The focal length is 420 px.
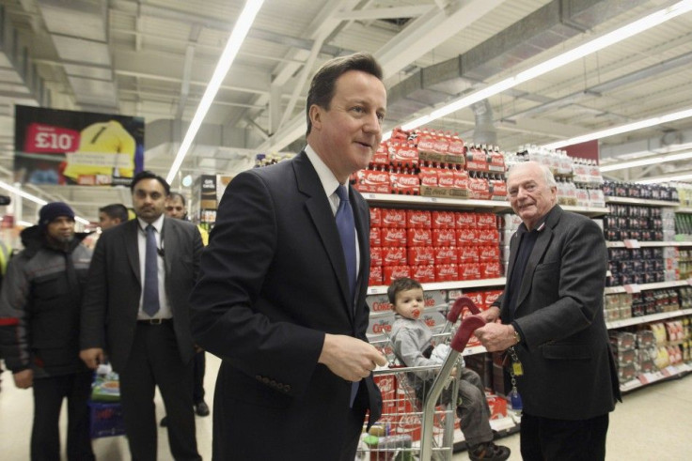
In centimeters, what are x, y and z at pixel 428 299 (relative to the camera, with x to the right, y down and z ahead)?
(70, 59, 355)

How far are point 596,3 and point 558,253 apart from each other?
4.18m

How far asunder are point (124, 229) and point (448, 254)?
2549 millimetres

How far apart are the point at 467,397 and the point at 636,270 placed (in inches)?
142

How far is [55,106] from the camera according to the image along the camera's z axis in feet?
31.2

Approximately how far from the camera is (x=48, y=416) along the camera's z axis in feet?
9.02

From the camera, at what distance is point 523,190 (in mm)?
2291

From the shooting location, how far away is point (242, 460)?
3.57ft

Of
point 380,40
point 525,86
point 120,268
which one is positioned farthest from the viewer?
point 525,86

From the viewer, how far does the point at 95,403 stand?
3.25 m

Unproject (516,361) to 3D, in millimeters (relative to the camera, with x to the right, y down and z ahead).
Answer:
(928, 711, 2266)

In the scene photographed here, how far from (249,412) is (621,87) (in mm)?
13368

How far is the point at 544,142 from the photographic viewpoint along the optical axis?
53.9 ft

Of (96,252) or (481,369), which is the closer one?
(96,252)

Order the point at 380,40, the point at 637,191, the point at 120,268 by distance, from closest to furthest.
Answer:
the point at 120,268 → the point at 637,191 → the point at 380,40

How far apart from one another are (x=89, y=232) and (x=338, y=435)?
299 cm

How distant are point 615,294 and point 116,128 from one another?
639 centimetres

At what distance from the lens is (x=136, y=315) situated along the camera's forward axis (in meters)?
2.61

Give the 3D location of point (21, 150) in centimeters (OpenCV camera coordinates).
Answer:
(-400, -98, 513)

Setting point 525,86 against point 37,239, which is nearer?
point 37,239

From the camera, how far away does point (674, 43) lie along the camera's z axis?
8.63 meters

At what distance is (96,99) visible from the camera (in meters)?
7.43

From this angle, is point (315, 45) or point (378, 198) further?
point (315, 45)
